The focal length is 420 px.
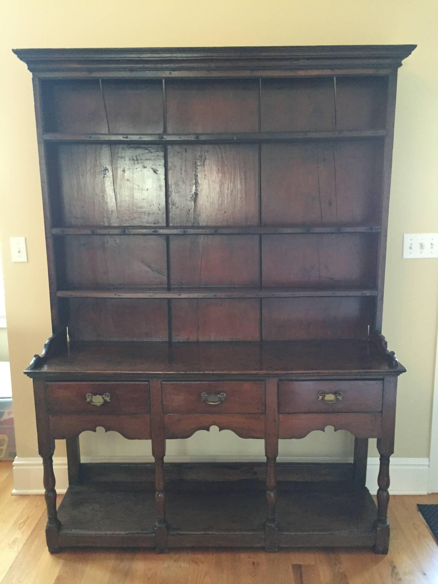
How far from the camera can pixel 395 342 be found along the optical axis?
207 centimetres

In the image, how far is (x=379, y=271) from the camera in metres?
1.79

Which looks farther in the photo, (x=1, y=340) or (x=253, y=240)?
(x=1, y=340)

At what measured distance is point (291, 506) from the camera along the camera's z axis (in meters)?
1.90

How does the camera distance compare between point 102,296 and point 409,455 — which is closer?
point 102,296

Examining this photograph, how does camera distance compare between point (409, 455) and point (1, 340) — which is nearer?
point (409, 455)

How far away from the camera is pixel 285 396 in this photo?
163cm

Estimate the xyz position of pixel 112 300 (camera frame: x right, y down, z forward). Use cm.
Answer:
(-50, 4, 197)

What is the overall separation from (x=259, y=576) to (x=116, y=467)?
0.86m

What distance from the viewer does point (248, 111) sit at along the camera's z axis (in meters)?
1.85

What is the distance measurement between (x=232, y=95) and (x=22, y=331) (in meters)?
1.50

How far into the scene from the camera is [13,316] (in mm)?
2074

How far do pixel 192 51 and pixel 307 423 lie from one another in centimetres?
152

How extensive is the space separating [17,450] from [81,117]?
65.8 inches

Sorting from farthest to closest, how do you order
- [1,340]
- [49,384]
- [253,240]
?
[1,340]
[253,240]
[49,384]

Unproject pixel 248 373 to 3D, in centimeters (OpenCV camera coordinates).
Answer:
(11, 31, 160)

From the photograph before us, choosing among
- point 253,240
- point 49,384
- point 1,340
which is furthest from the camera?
point 1,340

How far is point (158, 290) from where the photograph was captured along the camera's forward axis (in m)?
1.91

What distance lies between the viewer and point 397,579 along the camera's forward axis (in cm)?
163

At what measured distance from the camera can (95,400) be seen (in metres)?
1.63

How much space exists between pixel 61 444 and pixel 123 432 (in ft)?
2.24

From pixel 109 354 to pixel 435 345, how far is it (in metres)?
1.56

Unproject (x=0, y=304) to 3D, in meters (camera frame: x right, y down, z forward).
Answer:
(-1.50, 0.09, 2.89)
